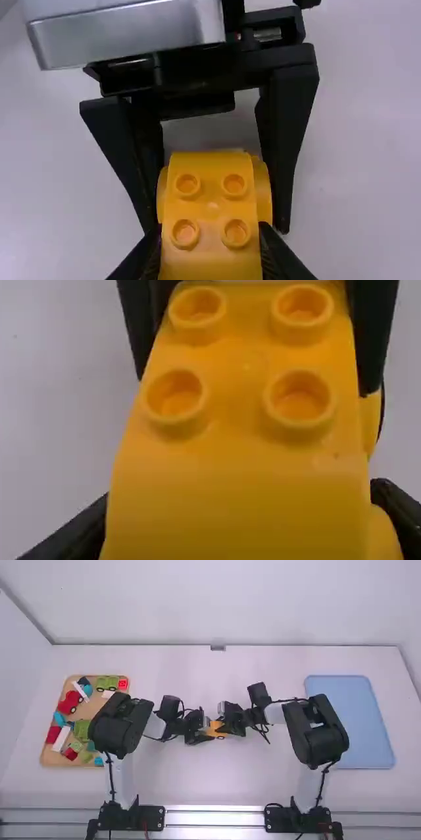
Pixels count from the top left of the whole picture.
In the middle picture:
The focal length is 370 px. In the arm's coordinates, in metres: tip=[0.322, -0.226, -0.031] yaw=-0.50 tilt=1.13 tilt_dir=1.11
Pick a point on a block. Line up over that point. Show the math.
Block: at (246, 356)
Going straight down, the gripper lands at: (252, 501)
Gap right in the picture ≈ 0.003 m
Gap up in the picture ≈ 0.007 m
Picture right, in the arm's axes = (cos(yaw), sin(yaw)) = (cos(-0.50), sin(-0.50)) = (0.878, -0.479)
Picture up, in the arm's axes = (-sin(yaw), cos(yaw)) = (0.479, 0.878)
Move = gap right × picture right + gap up × picture up = 0.003 × (0.878, -0.479) + 0.007 × (0.479, 0.878) = (0.006, 0.005) m
Goal = tip + move = (0.322, -0.226) + (0.006, 0.005) = (0.328, -0.221) m
Length of the move = √(0.006² + 0.005²) = 0.008 m
Lined up before moving (within 0.02 m)? 0.008 < 0.02, so yes
